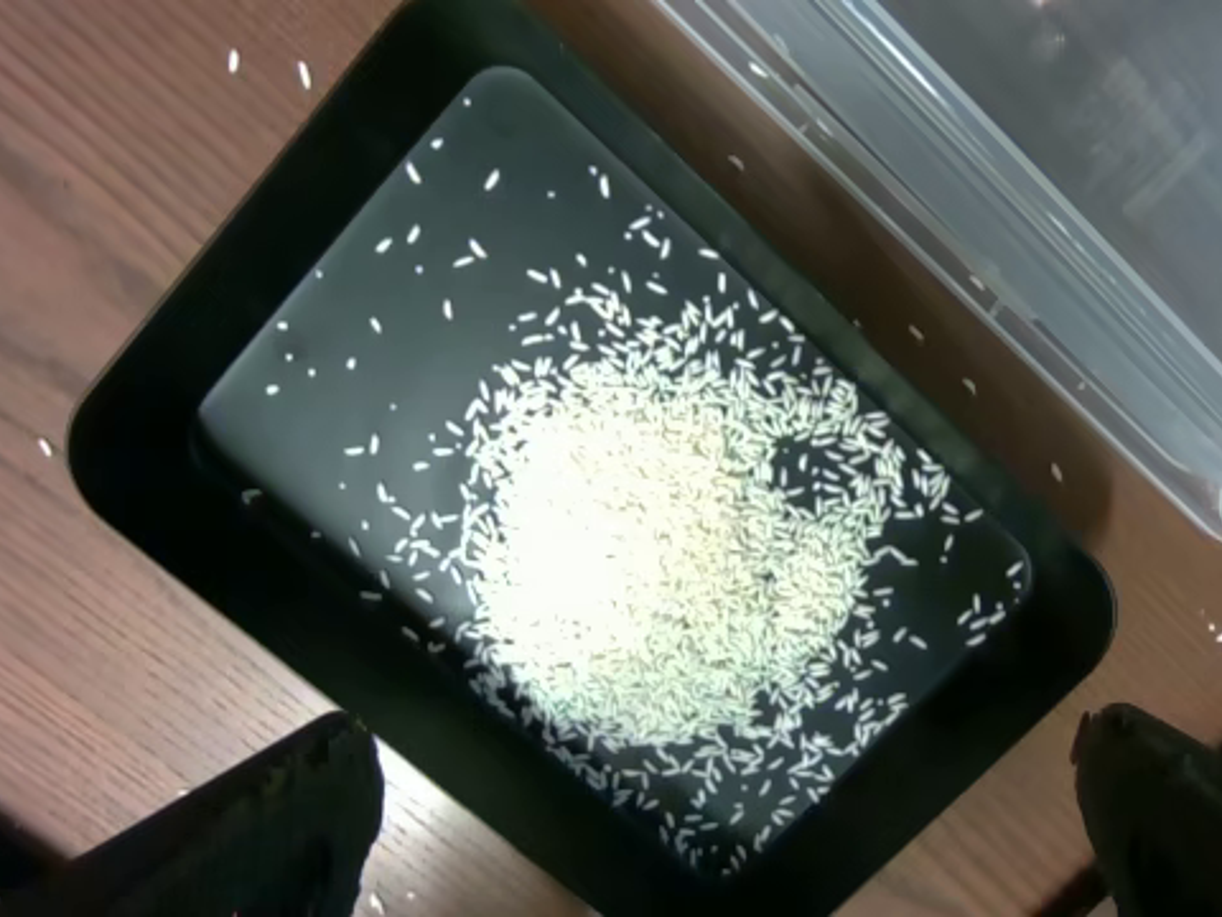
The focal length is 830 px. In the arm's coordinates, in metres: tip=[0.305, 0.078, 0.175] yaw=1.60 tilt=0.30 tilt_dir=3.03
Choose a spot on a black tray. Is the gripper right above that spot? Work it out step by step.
Black tray: at (164, 482)
Going straight down, the gripper lands at: (695, 476)
Offset right in the picture ≈ -0.169 m
Offset up in the picture ≈ -0.001 m
Picture right, in the arm's axes = (cos(yaw), sin(yaw)) = (cos(1.60), sin(1.60)) = (-0.029, 1.000)
Picture up, in the arm's axes = (-sin(yaw), cos(yaw)) = (-1.000, -0.029)
Move = offset right × picture right + offset up × picture up = -0.169 × (-0.029, 1.000) + (-0.001) × (-1.000, -0.029) = (0.006, -0.169) m
New position = tip + move = (0.305, 0.078) + (0.006, -0.169) = (0.311, -0.091) m
Distance to move = √(0.006² + (-0.169)²) = 0.169 m
Lined up (within 0.02 m)? 0.169 ≥ 0.02, so no
